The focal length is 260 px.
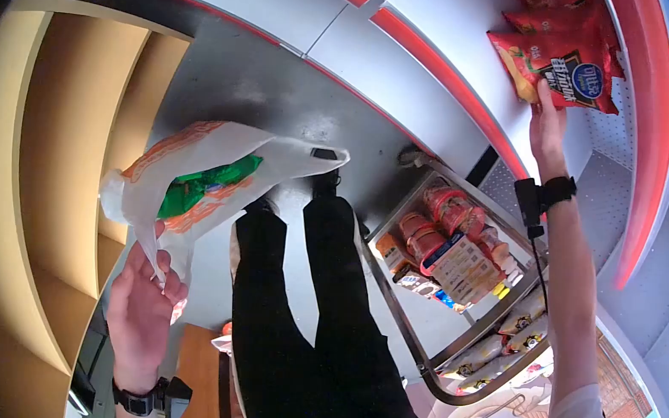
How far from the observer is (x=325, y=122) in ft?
2.87

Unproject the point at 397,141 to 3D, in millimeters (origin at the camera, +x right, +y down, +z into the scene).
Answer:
(241, -266, 975)

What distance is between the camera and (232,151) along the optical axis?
0.44 meters

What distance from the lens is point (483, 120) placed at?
0.37m

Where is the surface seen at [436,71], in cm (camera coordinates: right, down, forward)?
(14.8, -20.5, 32.5)

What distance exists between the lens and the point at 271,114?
2.684 feet

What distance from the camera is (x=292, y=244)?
809 mm

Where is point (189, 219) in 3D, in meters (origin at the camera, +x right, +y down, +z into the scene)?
(-0.298, 0.017, 0.480)

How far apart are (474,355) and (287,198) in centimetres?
82.0

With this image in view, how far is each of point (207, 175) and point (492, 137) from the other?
58.0 cm

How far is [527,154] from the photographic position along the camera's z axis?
15.79 inches

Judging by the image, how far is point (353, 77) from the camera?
652mm

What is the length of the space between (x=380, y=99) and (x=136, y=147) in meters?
0.81

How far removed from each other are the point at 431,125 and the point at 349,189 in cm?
39.2

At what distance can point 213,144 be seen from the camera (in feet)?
1.42

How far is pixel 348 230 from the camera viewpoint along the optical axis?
2.676 feet
